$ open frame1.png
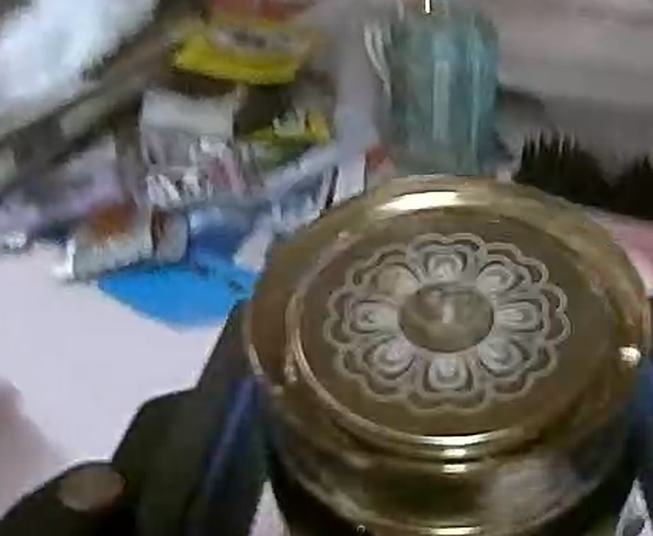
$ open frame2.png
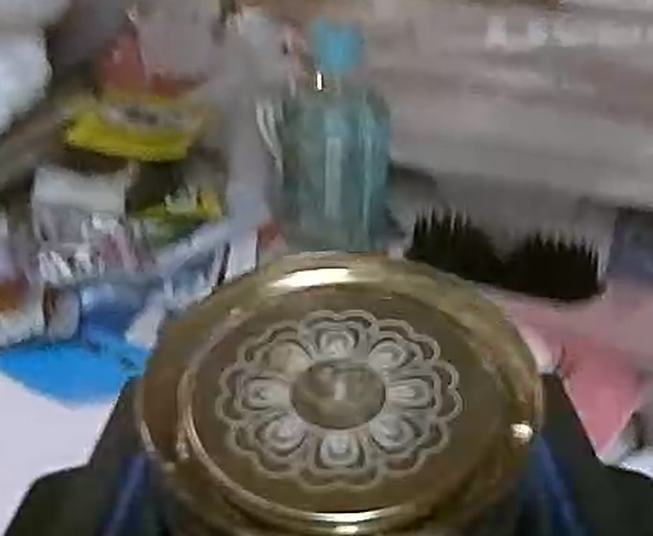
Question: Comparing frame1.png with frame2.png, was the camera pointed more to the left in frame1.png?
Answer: yes

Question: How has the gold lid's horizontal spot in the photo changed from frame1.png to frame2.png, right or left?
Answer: left

